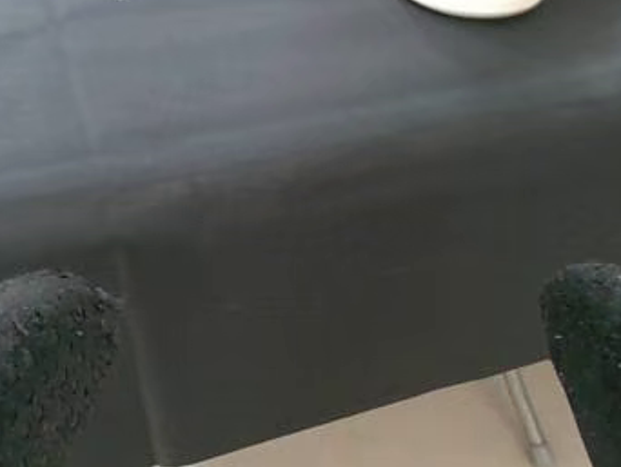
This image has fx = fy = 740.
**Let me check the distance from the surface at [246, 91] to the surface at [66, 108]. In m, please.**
0.055 m

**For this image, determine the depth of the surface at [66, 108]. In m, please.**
0.217 m

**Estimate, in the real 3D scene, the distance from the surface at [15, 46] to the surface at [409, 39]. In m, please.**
0.129 m

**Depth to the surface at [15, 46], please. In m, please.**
0.232 m

